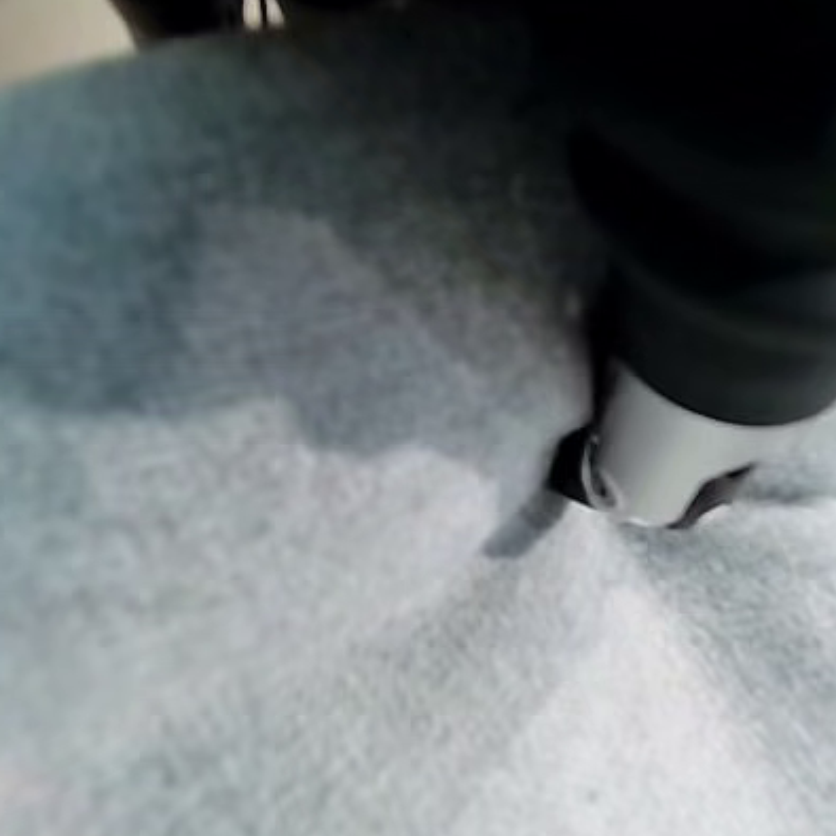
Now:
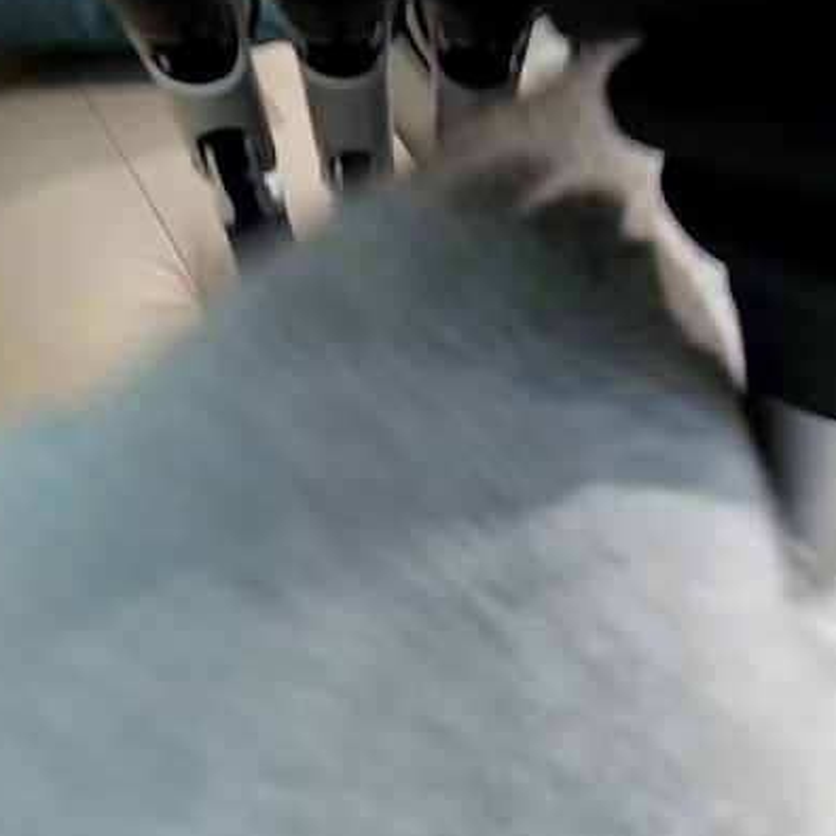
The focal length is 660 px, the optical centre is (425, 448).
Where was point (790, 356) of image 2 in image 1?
on the gripper
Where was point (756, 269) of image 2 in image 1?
on the gripper
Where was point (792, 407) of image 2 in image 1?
on the gripper
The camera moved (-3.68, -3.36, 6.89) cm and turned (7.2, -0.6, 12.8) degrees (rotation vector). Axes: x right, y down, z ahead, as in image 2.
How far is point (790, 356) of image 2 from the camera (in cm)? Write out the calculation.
Same point in image 1: it moves with the camera, so can't triangulate
Depth ≈ 7.6 cm
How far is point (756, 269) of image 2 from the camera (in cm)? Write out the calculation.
Same point in image 1: it moves with the camera, so can't triangulate
Depth ≈ 6.8 cm
